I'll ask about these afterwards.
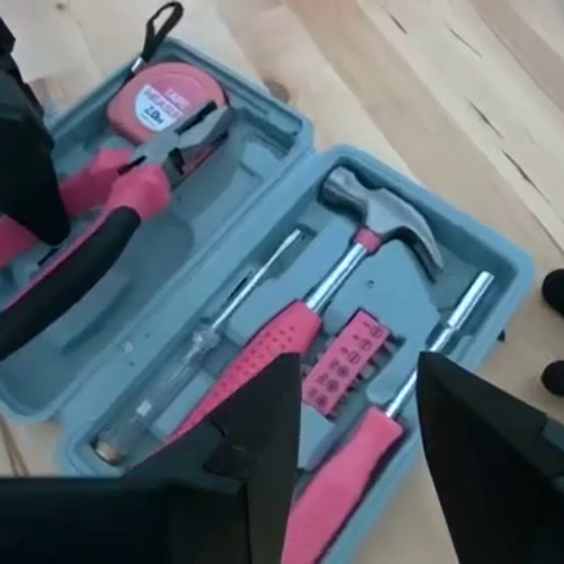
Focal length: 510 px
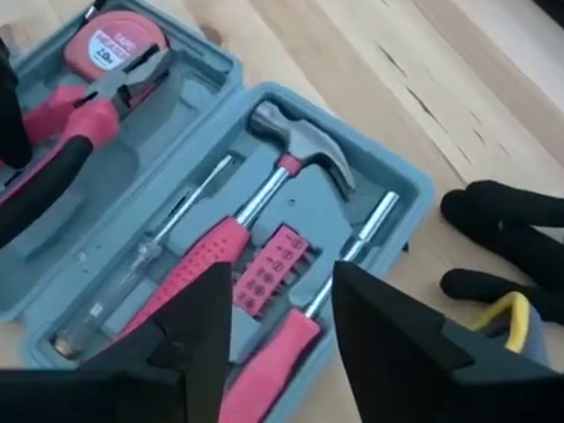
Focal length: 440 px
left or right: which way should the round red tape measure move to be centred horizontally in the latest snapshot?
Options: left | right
right
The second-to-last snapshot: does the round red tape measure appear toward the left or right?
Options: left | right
left
